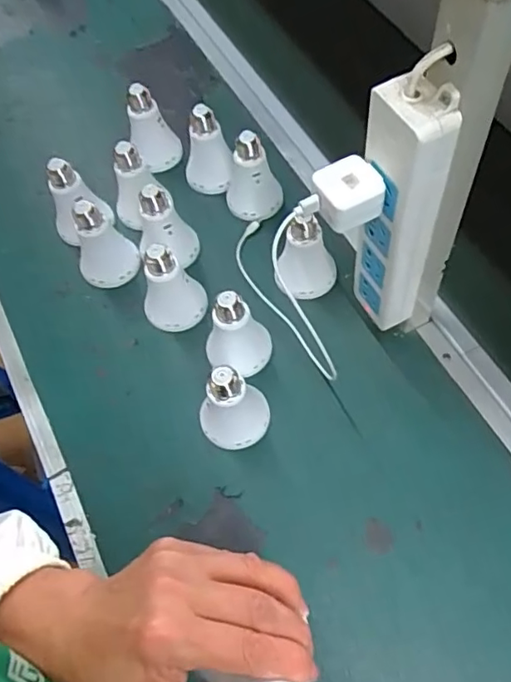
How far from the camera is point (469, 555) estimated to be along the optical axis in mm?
459

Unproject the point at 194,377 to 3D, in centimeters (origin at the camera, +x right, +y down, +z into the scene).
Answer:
(-6.0, 3.8, 56.2)

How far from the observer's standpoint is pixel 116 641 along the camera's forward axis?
24.0cm

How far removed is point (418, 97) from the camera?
1.171 feet

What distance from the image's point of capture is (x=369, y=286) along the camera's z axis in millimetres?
518

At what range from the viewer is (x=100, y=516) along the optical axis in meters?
0.508

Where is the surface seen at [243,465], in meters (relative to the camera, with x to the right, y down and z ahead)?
(-0.010, 0.116, 0.515)

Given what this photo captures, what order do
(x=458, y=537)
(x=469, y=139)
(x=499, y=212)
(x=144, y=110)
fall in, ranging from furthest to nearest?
(x=144, y=110)
(x=499, y=212)
(x=458, y=537)
(x=469, y=139)

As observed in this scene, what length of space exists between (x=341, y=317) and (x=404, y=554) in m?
0.241

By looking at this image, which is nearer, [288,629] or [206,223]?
[288,629]

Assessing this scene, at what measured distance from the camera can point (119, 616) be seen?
248mm

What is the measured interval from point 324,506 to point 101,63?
72.2 centimetres

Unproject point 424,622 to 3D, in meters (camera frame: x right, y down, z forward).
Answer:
(0.138, 0.230, 0.437)

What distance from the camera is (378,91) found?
1.209ft

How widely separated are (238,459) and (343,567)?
0.438 feet

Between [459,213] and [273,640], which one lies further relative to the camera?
[459,213]

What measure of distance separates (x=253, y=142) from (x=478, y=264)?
0.270 metres

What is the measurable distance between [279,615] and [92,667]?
8.7 cm

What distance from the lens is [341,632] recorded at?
0.438m

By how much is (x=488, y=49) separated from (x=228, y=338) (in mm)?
326

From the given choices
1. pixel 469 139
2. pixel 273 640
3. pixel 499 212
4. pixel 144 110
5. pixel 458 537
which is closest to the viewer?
pixel 273 640

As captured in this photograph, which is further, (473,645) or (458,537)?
(458,537)

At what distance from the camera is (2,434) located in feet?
4.220
